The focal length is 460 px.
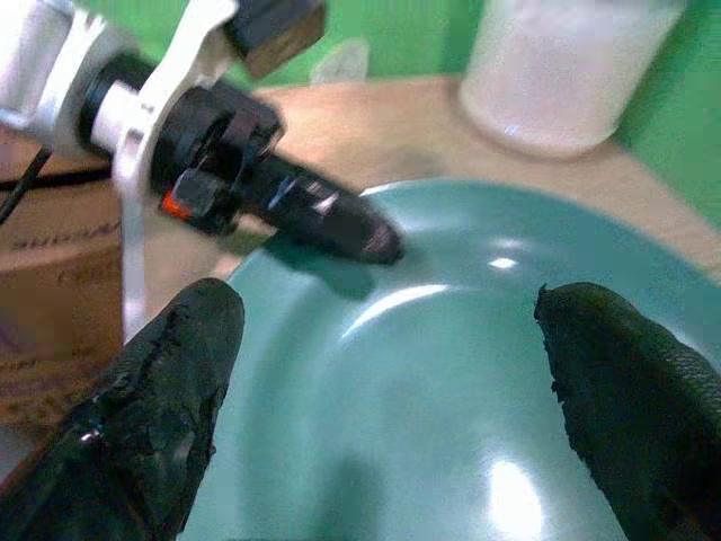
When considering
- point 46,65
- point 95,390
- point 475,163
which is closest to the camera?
point 95,390

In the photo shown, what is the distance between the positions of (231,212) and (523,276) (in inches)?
5.11

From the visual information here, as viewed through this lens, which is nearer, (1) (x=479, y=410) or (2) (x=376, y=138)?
(1) (x=479, y=410)

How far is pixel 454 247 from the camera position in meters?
0.206

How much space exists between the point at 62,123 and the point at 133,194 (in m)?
0.032

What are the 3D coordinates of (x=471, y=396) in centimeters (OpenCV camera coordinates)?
(4.2, 5.0, 17.5)

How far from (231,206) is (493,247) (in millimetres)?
117

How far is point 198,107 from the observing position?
153 mm

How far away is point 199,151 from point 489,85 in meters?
0.217

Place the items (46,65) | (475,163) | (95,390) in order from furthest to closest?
1. (475,163)
2. (46,65)
3. (95,390)

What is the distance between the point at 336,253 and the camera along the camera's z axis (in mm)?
170

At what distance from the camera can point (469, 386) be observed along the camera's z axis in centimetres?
17.7

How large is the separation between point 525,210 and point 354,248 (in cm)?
9.0

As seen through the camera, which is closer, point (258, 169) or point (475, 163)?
point (258, 169)

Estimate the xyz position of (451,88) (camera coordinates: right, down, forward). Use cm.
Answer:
(6.6, -12.9, 33.3)

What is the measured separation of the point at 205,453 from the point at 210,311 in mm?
25

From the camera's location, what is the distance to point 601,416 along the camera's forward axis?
7.8 cm

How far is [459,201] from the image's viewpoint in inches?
8.03

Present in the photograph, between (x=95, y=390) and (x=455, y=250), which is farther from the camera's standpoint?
(x=455, y=250)

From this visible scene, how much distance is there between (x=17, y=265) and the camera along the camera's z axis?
17.53 inches

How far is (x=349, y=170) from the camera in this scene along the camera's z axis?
276 millimetres

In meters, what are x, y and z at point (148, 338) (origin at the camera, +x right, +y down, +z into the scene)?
(-0.033, 0.011, 0.071)

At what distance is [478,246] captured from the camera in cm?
20.8
